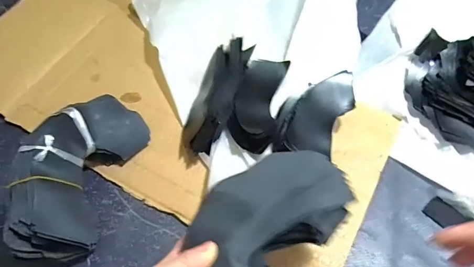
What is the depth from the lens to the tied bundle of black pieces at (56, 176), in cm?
43.9
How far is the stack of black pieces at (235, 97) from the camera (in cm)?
51.4
